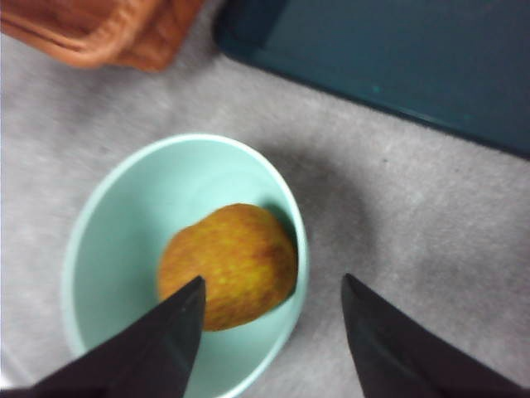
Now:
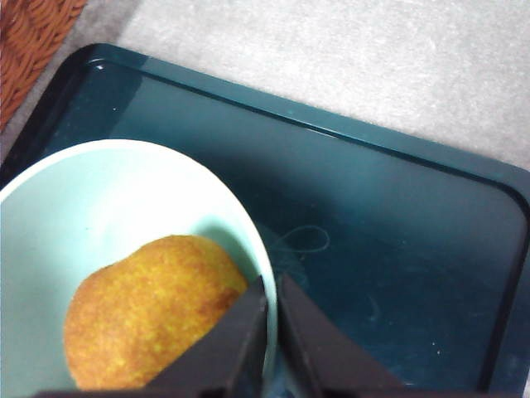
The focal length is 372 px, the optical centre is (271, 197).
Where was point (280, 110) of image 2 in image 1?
out of view
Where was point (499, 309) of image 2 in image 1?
out of view
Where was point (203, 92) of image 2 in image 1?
out of view
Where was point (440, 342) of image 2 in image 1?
out of view
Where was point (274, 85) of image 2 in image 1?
out of view
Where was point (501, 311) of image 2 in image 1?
out of view
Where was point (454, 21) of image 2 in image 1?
out of view
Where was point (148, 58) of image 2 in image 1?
out of view
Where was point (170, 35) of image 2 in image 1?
out of view
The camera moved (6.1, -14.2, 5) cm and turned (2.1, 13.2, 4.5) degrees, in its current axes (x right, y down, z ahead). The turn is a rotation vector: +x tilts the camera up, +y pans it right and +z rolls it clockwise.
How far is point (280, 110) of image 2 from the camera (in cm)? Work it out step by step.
Match in image 1: out of view, so can't triangulate
Depth by eye ≈ 19.0 cm
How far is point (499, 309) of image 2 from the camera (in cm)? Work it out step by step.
Match in image 1: out of view, so can't triangulate
Depth by eye ≈ 15.3 cm
